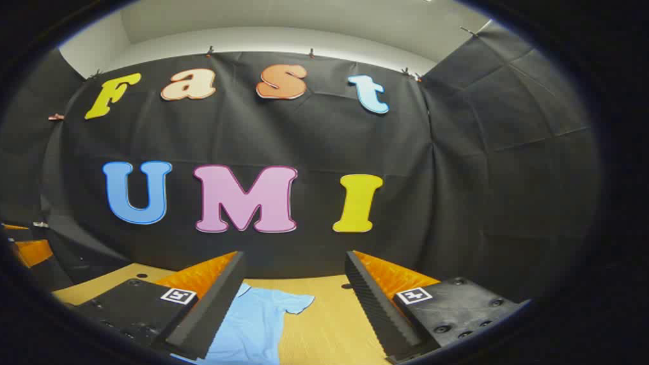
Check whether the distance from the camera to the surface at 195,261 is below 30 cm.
no
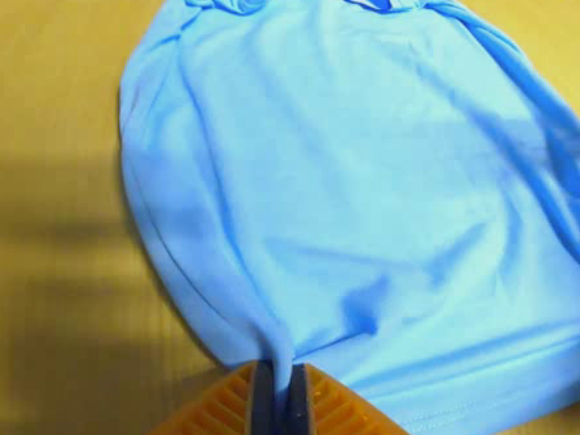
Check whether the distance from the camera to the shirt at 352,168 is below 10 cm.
no
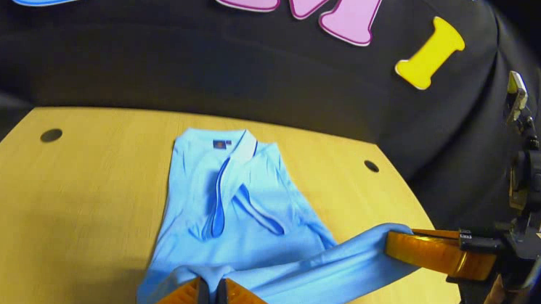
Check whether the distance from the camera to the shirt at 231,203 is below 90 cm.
yes
